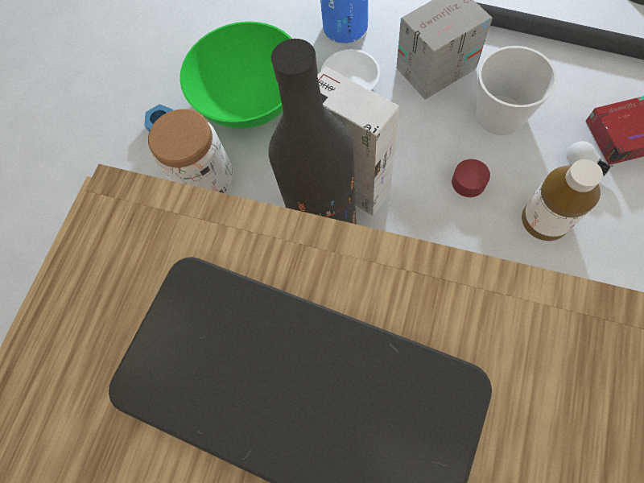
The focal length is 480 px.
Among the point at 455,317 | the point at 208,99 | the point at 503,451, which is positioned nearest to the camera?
the point at 503,451

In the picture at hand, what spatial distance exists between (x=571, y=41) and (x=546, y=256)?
0.315 meters

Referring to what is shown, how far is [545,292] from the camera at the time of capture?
228 mm

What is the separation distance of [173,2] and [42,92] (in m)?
0.242

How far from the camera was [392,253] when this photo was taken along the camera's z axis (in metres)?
0.241

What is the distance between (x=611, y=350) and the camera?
0.712 ft

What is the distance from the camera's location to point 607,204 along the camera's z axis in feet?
1.920

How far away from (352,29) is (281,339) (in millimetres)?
573

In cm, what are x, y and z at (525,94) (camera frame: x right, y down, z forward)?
(26.2, -18.9, 62.5)

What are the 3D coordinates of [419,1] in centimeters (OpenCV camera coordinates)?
(14.5, -35.9, 72.3)

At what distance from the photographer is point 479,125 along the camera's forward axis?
63.9 cm

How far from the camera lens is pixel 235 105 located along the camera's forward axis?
0.676 m

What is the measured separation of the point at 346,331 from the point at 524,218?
1.411ft

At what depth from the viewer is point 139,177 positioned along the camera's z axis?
0.269 meters

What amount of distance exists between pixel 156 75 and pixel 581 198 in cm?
58.8

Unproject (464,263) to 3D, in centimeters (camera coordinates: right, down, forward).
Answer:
(6.9, 1.1, 23.6)

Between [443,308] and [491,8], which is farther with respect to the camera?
[491,8]

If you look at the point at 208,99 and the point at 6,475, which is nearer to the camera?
the point at 6,475

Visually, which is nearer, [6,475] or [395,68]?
[6,475]

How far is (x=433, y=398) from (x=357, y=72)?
56.3cm

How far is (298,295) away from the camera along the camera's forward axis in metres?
0.238

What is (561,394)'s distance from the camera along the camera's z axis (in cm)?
21.2

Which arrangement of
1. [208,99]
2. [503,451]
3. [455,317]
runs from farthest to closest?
[208,99], [455,317], [503,451]
